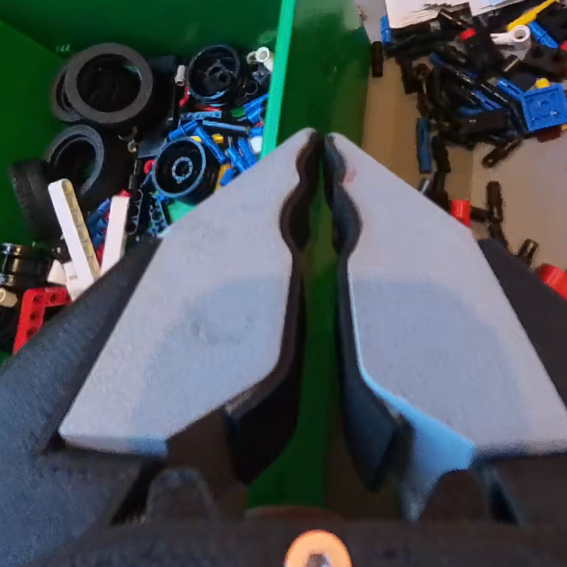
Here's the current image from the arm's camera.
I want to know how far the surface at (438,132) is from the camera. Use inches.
8.6 in.
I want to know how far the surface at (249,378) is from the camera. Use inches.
3.0 in.
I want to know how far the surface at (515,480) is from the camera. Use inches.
2.5 in.
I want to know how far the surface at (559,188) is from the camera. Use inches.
7.9 in.
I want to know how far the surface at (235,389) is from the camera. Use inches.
2.9 in.
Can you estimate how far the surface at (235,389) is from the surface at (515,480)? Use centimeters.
3.5 cm.
